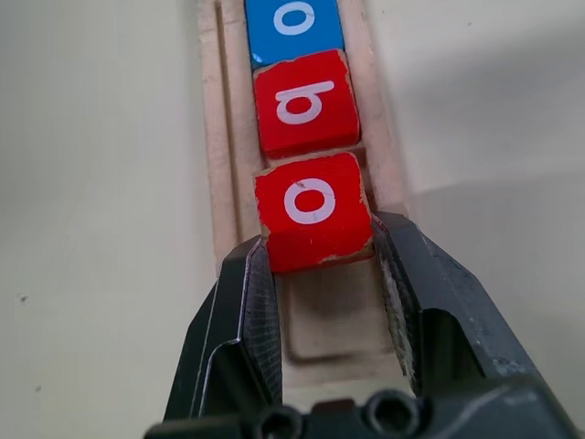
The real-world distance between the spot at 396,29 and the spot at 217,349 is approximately 5 in.
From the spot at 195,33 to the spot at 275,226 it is 4 in.
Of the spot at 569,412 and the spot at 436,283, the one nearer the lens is the spot at 436,283.
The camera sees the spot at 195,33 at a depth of 5 in.
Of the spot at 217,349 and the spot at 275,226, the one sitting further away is the spot at 275,226.
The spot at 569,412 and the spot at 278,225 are 4 in apart.
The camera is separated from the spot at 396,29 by 5 in.
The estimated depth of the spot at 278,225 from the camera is 4 in.
